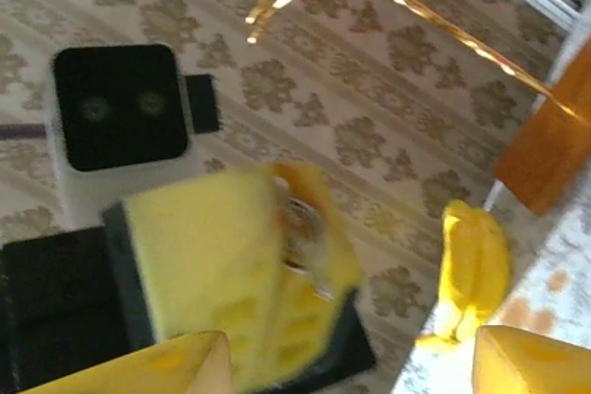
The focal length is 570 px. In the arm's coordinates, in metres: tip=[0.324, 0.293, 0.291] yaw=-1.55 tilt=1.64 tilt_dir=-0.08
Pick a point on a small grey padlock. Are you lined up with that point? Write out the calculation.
Small grey padlock: pixel (300, 223)
Where the gripper would land if it went straight down: below the picture
Offset right in the picture ≈ 0.003 m
Offset up in the picture ≈ 0.030 m
Picture right, in the arm's axes = (cos(yaw), sin(yaw)) = (cos(-1.55), sin(-1.55)) = (0.021, -1.000)
Picture up, in the arm's axes = (-sin(yaw), cos(yaw)) = (1.000, 0.021)
Move = offset right · picture right + offset up · picture up = 0.003 · (0.021, -1.000) + 0.030 · (1.000, 0.021) = (0.030, -0.002) m
Goal = tip + move = (0.324, 0.293) + (0.030, -0.002) = (0.354, 0.291) m
Distance to move = √(0.030² + (-0.002)²) = 0.030 m
Lined up (within 0.02 m)? 0.030 ≥ 0.02, so no
